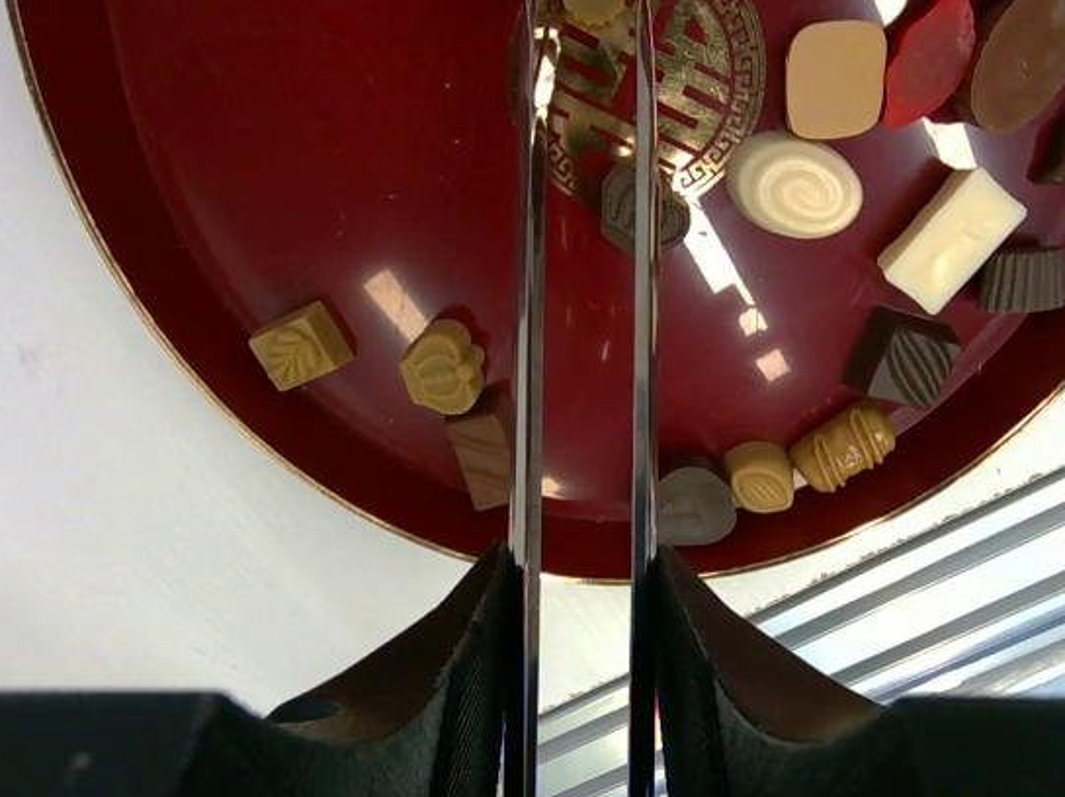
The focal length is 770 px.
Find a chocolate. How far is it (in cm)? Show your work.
Pixel: (905, 356)
Opposite edges: (860, 339), (947, 379)
Size in pixels = √((947 − 860)² + (379 − 339)²) = 96 px
True size ≈ 2.9 cm
Depth = focal length × true size ÷ size in pixels = 770 × 2.9 ÷ 96 = 23.3 cm
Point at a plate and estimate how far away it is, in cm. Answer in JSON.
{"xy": [272, 157], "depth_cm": 21.7}
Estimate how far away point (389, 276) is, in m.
0.233
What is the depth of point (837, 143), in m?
0.213
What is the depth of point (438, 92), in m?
0.209
